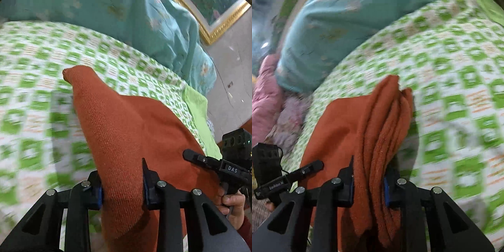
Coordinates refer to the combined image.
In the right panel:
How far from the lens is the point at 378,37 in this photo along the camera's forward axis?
0.984 feet

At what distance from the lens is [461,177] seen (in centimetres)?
9.7

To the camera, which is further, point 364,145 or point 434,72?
point 434,72

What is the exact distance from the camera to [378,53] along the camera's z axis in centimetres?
33.3

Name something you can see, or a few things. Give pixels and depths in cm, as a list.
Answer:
- bedspread (466, 97): 13.2 cm

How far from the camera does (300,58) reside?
1.298 feet

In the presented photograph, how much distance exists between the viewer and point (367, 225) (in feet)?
0.246

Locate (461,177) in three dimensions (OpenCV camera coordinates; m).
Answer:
(0.091, 0.054, 0.096)

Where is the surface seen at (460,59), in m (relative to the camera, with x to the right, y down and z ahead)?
(0.150, -0.117, 0.151)

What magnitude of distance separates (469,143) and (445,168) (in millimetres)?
40

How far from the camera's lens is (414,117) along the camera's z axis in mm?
178

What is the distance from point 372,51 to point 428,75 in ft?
0.768

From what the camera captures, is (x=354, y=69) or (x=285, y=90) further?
(x=285, y=90)

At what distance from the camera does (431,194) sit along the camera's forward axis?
0.069 meters

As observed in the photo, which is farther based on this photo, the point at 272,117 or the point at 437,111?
the point at 272,117

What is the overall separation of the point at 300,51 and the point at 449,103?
567 millimetres

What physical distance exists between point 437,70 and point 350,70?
0.322 metres

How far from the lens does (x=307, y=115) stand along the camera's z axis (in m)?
0.591
